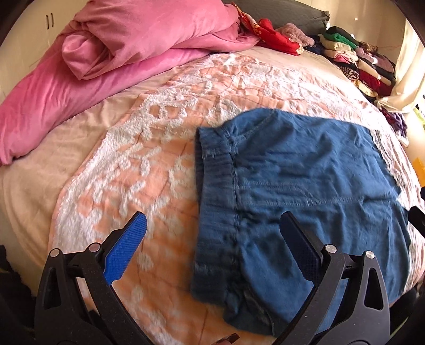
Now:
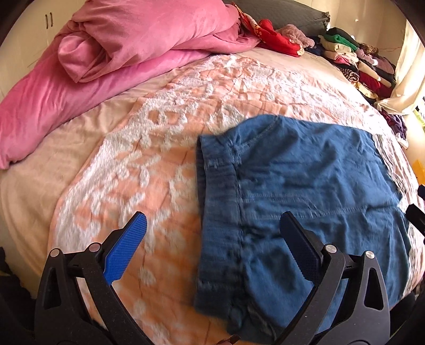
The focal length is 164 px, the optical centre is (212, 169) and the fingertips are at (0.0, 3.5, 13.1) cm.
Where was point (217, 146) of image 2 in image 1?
[215, 137]
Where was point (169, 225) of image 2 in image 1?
[168, 212]
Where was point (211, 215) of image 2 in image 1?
[208, 200]
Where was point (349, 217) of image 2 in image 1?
[346, 207]
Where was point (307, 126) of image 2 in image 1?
[303, 120]
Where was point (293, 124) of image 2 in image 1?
[289, 118]
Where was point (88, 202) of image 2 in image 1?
[90, 191]
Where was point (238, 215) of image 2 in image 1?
[234, 200]
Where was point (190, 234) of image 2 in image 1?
[188, 219]
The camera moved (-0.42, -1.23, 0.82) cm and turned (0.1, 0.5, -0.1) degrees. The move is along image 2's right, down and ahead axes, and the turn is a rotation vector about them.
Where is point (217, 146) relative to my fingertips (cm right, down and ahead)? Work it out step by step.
In image 1: (215, 137)
Lens distortion: small
Corrected for the turn = (215, 137) rotated by (-0.1, -0.5, 0.1) degrees = (214, 137)
Parallax in y = 137 − 146 = -9 px, too small to triangulate
Depth ≈ 19.8 cm
Right of the camera = (x − centre x) × depth / focal length = (217 − 212) × 19.8 / 164 = 0.6 cm
Down from the camera = (y − centre y) × depth / focal length = (146 − 169) × 19.8 / 164 = -2.8 cm
From the fingertips = (right, down, depth) − fingertips = (0.6, -2.8, 19.8) − (0.0, 3.5, 13.1) = (0.6, -6.3, 6.7) cm
Would the fingertips close on that exact spot? no
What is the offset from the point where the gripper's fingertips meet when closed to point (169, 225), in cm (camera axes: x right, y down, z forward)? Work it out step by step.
In image 1: (168, 212)
Lens distortion: too large to triangulate
Depth ≈ 15.2 cm
Right of the camera ≈ -4.2 cm
Down from the camera ≈ 5.6 cm
From the fingertips = (right, down, depth) − fingertips = (-4.2, 5.6, 15.2) − (0.0, 3.5, 13.1) = (-4.2, 2.1, 2.1) cm
Would the fingertips close on that exact spot? no
